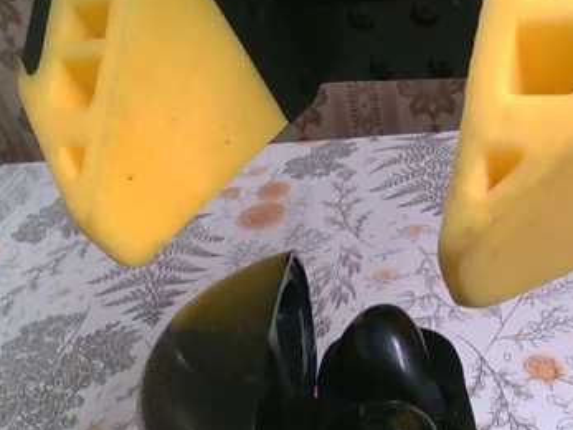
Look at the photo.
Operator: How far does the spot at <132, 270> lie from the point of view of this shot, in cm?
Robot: 51.2 centimeters
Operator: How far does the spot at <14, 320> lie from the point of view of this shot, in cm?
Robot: 48.8 centimeters
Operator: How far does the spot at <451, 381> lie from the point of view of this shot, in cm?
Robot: 8.3 centimeters
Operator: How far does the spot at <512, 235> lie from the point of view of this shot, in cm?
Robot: 7.6 centimeters
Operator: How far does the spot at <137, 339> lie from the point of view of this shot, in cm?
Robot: 43.7 centimeters
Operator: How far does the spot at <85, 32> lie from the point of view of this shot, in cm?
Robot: 12.9 centimeters
